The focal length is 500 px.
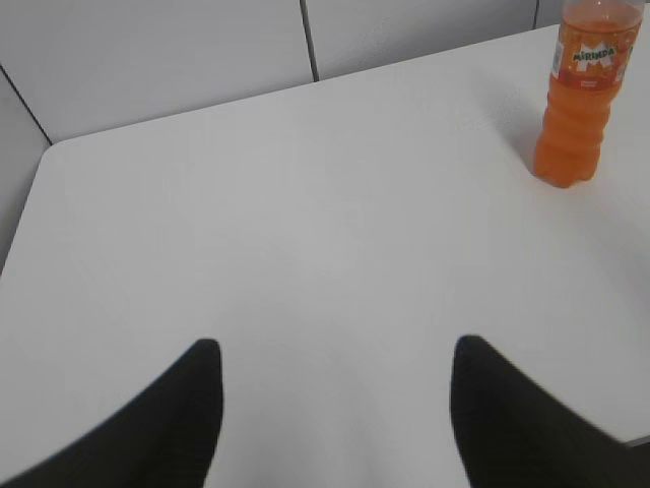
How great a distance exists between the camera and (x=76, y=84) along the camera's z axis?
0.68m

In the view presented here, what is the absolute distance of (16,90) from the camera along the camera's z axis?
26.44 inches

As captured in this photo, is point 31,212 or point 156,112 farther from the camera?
point 156,112

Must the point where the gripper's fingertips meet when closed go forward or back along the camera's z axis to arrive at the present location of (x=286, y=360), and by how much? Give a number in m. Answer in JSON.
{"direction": "forward", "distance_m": 0.287}

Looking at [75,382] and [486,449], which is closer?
[486,449]

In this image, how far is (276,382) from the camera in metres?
0.39

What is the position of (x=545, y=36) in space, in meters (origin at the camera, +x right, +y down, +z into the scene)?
(0.315, -0.272, 0.718)

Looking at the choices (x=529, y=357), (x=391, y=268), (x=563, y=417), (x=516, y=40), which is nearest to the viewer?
(x=563, y=417)

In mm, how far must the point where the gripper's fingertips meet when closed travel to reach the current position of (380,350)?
290

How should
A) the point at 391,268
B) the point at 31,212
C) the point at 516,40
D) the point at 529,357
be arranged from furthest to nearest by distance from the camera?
the point at 516,40 > the point at 31,212 > the point at 391,268 > the point at 529,357

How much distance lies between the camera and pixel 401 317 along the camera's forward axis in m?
0.42

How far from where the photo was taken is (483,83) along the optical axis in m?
0.66

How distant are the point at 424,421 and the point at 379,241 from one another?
0.18m

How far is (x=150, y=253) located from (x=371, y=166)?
258 millimetres

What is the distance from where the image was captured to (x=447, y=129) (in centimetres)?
59.6

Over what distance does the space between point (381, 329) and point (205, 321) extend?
0.16 meters

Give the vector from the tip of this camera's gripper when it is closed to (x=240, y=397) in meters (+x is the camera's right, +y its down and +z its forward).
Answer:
(-0.069, 0.096, 0.270)

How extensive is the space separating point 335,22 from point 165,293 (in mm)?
443

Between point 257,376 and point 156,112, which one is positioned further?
point 156,112

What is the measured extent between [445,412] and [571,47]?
316 mm

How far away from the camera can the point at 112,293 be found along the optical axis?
489mm

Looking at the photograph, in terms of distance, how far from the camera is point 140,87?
0.70 metres

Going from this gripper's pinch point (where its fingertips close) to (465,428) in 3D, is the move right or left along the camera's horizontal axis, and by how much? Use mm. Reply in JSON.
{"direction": "right", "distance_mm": 28}

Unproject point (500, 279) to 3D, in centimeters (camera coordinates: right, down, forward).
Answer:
(15.1, 4.5, 43.1)

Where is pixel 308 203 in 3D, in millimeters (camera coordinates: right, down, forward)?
(-18, -25, 539)

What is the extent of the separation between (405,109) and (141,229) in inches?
13.89

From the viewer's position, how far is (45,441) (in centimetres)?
38.8
